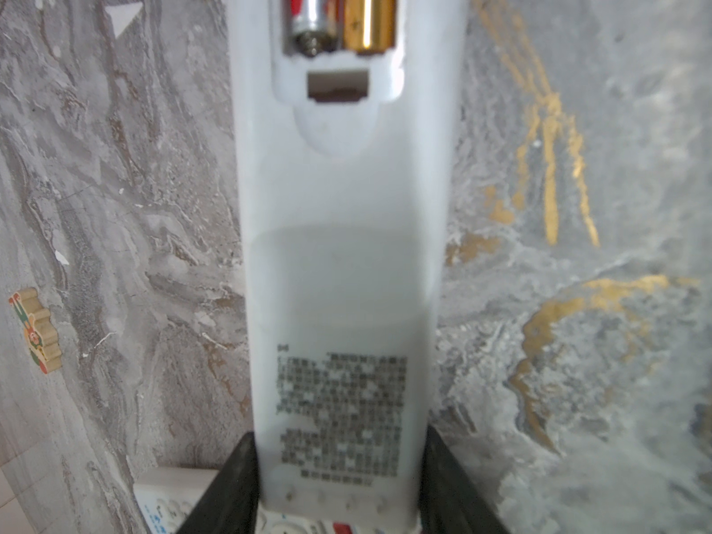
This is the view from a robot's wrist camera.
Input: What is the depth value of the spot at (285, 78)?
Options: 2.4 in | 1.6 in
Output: 2.4 in
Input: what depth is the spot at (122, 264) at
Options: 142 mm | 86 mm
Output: 142 mm
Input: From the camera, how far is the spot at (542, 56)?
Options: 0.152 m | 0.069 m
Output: 0.069 m
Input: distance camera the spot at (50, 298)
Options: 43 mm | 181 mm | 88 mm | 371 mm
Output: 181 mm
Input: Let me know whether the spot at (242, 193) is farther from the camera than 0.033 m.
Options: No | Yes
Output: Yes
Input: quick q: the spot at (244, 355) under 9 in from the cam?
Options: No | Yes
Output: Yes
